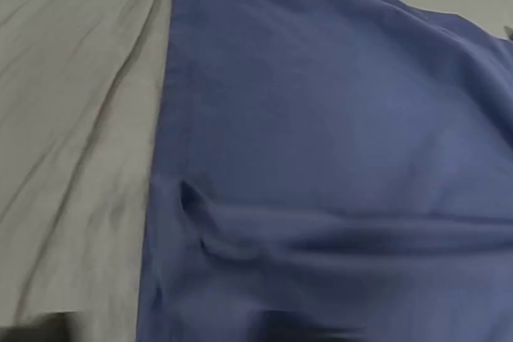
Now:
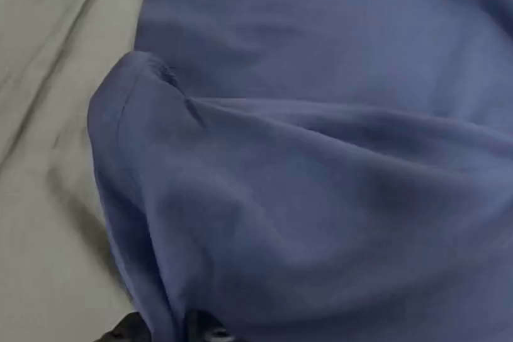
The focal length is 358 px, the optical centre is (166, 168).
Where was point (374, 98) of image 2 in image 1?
[350, 190]
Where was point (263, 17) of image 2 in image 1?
[263, 112]
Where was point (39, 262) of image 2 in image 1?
[78, 321]
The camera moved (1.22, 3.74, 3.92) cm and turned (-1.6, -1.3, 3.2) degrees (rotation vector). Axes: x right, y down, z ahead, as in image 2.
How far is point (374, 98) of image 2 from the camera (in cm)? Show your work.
In image 1: (350, 190)
Lens distortion: too large to triangulate
Estimated depth: about 16.2 cm
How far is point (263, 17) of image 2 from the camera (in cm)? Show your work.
In image 1: (263, 112)
Lens distortion: too large to triangulate
Estimated depth: about 18.3 cm
